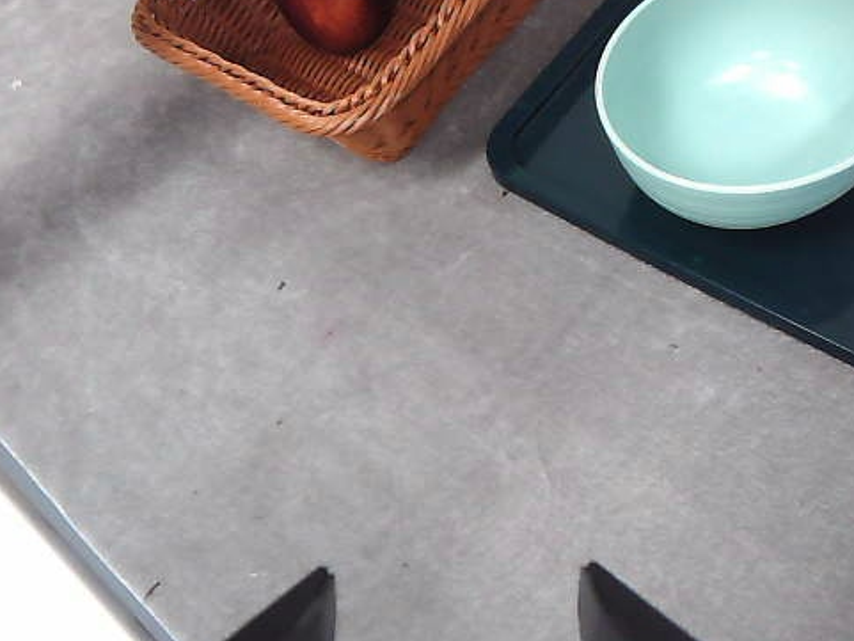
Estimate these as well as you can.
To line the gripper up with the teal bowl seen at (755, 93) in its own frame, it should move 13.6 cm to the right and 7.0 cm up.
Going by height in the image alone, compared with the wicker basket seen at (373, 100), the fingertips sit lower.
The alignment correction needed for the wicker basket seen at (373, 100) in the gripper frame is 3.5 cm to the left and 6.8 cm up.
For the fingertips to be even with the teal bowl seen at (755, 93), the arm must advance 28.5 cm.
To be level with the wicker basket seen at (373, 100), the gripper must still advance 27.7 cm.
